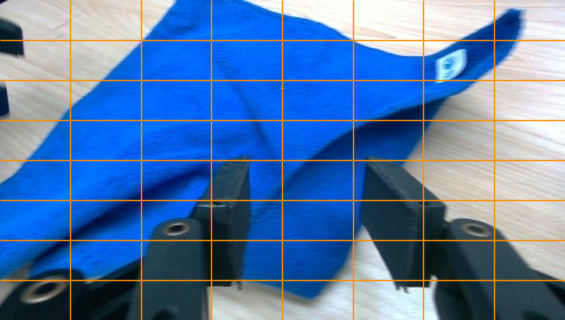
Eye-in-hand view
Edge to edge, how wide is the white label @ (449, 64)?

19 mm

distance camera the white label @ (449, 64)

183 mm

